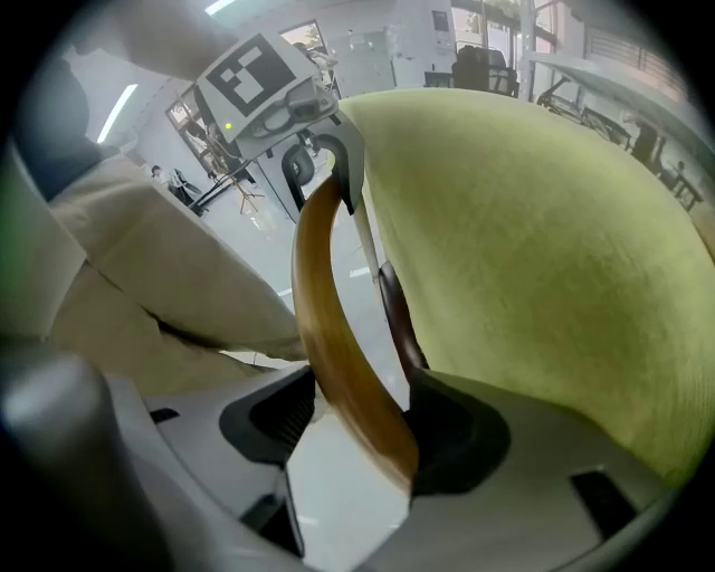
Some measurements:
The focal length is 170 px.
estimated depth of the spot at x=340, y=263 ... 1116 mm.
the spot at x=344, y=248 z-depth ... 1168 mm.
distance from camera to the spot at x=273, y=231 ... 1575 mm.
